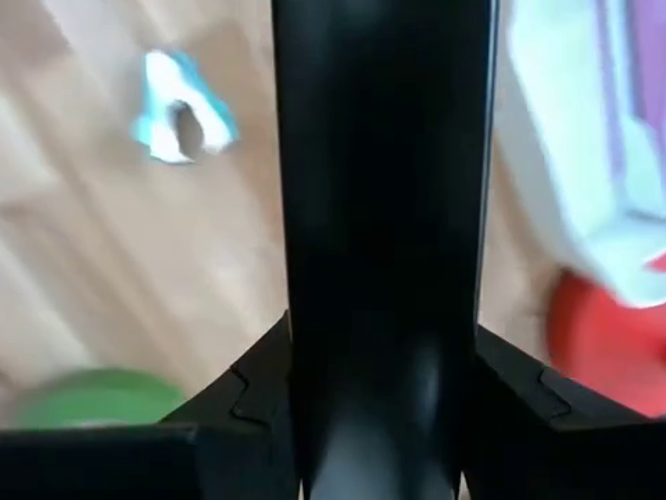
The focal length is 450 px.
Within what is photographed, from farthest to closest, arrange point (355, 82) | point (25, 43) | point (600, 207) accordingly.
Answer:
point (600, 207) → point (25, 43) → point (355, 82)

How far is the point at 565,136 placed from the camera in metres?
0.283

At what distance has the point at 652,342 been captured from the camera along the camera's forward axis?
0.998ft

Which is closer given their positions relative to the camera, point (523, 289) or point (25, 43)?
point (25, 43)

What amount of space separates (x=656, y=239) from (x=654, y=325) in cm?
6.9

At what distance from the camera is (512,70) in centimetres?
22.2

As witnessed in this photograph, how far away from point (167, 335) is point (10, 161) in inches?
5.02

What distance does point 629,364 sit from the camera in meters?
0.306

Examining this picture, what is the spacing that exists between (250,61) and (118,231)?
12.1 centimetres

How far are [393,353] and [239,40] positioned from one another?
0.226 metres

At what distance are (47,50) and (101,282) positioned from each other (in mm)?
126

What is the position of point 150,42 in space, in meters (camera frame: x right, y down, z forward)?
(-0.096, -0.110, 0.237)

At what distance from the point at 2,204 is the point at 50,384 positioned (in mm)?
109

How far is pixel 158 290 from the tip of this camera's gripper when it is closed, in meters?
0.197

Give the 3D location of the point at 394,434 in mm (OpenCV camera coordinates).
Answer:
(10, 30, 72)

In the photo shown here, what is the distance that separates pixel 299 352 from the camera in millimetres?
70

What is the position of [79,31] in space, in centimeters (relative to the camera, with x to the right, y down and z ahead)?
(-13.0, -11.2, 22.9)

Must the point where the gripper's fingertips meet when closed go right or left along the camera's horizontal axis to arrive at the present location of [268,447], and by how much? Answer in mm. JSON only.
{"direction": "left", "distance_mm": 20}

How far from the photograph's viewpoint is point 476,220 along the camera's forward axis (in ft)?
0.204

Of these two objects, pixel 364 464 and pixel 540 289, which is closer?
pixel 364 464

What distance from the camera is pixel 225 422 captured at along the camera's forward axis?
58 millimetres

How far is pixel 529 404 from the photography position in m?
0.063

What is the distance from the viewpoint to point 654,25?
0.239 meters

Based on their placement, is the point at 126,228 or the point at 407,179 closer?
the point at 407,179

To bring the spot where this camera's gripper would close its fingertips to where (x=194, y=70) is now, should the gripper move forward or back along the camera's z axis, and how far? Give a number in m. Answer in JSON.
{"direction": "forward", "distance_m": 0.128}

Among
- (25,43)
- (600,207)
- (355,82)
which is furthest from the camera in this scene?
(600,207)

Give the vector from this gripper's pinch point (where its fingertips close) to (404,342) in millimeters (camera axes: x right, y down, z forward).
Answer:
(0, -5, -41)
